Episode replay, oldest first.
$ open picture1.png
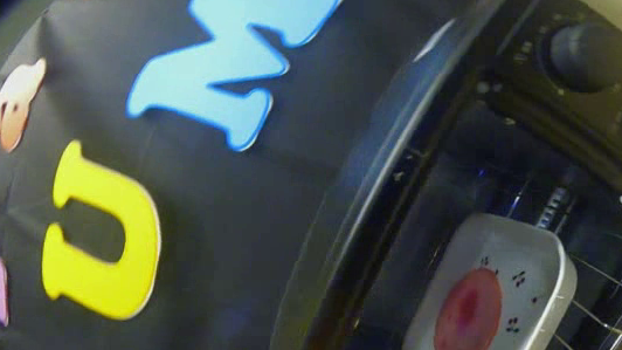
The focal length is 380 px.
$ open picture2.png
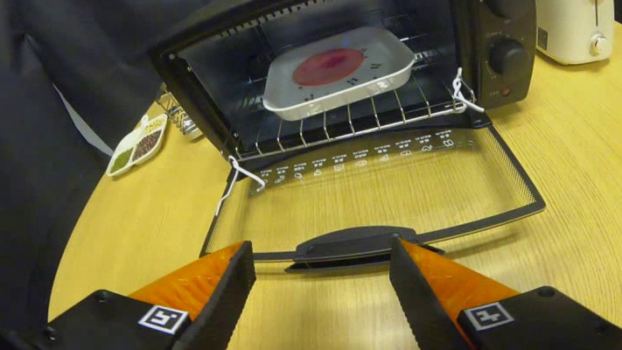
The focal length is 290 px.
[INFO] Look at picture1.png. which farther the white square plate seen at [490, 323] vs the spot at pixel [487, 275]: The spot at pixel [487, 275].
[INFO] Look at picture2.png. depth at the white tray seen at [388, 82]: 0.215 m.
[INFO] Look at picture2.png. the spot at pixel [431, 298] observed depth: 0.091 m.
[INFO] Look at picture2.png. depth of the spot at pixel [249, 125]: 0.307 m.
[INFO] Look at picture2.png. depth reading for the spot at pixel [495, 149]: 0.223 m.
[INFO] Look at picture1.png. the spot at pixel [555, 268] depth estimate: 0.144 m.
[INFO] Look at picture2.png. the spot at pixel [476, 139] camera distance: 0.237 m.
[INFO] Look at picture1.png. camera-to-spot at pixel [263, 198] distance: 0.630 m.
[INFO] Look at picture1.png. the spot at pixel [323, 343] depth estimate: 0.146 m.
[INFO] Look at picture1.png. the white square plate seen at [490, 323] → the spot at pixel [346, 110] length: 0.501 m.
